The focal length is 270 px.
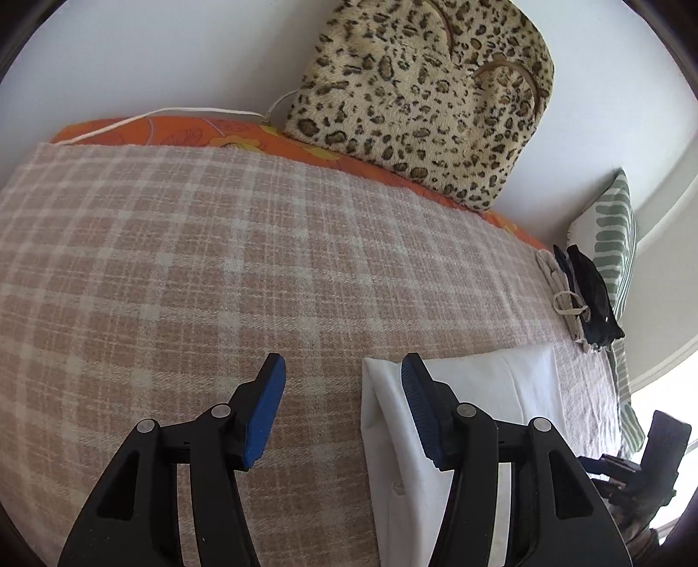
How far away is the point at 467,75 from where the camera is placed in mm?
252

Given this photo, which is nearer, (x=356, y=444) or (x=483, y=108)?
(x=356, y=444)

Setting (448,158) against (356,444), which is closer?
(356,444)

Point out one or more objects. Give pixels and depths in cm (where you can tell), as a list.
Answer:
- green-striped pillow [611,236]
- leopard-print cushion [428,96]: 27.2 cm

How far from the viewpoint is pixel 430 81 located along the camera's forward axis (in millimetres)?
257

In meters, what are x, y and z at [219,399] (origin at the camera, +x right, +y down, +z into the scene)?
(-0.065, 0.058, 0.121)

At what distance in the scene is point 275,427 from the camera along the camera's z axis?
126mm

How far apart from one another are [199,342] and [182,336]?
11mm

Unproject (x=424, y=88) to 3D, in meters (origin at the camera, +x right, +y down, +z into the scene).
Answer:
(0.103, -0.258, 0.263)

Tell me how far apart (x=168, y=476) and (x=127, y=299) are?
0.385 feet

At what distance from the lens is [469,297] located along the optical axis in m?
0.257

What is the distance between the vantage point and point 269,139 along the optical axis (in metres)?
0.275

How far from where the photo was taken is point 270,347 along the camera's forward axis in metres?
0.148

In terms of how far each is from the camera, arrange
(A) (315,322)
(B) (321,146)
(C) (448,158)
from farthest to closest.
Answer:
(C) (448,158) → (B) (321,146) → (A) (315,322)

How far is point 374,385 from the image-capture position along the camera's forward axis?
0.142 m

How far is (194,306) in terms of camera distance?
0.141m

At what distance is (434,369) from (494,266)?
0.244 m

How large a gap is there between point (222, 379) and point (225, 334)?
2.6 centimetres
